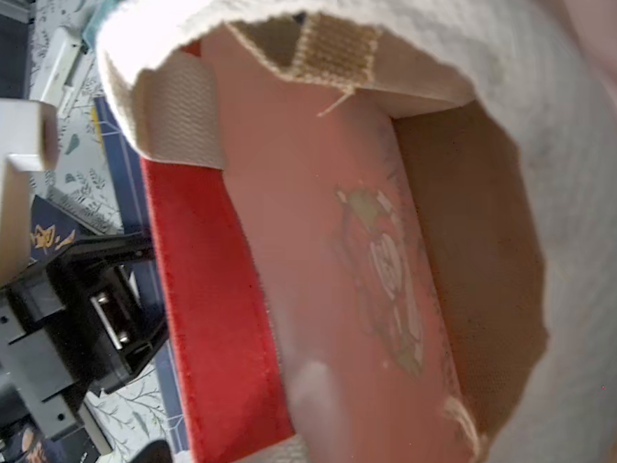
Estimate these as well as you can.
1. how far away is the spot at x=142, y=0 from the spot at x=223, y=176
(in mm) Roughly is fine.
90 millimetres.
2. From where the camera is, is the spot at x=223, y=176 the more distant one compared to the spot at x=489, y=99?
Yes.
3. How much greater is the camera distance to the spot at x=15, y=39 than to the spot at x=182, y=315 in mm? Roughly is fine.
571 millimetres.
